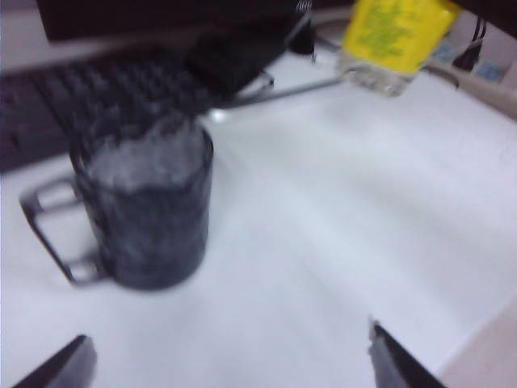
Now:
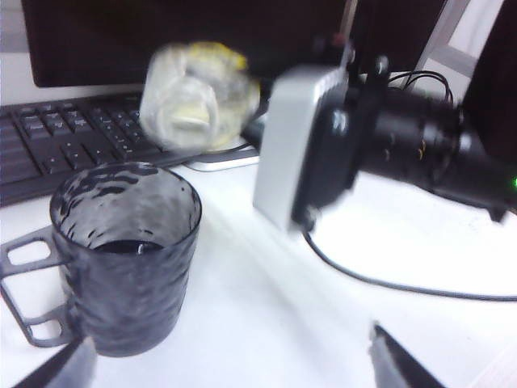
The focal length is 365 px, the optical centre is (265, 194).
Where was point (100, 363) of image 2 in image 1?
[135, 295]
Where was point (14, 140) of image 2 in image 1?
[35, 98]
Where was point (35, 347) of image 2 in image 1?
[74, 288]
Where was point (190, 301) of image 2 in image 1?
[213, 240]
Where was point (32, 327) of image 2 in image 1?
[71, 269]
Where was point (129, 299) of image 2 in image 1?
[152, 235]
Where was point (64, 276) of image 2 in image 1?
[91, 216]
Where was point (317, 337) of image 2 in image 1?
[336, 269]
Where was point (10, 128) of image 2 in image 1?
[32, 88]
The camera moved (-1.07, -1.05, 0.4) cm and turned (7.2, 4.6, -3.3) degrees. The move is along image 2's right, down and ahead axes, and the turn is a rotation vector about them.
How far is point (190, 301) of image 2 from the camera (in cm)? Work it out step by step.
Same point in image 1: (213, 240)
Lens distortion: small
Without the rotation = (213, 240) rotated by (-7.2, -4.6, 3.3) degrees = (177, 285)
Parallax in y = 285 - 301 = -16 px
Pixels from centre = 285 - 194 = 91 px
Depth = (focal length * move down - pixels from centre * move ahead) / parallax = (365 * (-1.05) - 91 * 0.4) / (-16) = (-383.25 - 36.4) / (-16) = -419.65 / (-16) = 26.2 cm
